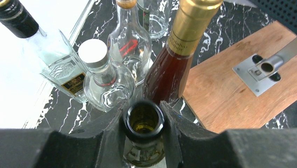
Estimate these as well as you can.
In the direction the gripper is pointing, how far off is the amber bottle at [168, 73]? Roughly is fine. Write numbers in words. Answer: Five centimetres.
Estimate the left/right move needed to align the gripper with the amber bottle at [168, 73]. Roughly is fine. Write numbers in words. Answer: Right: three centimetres.
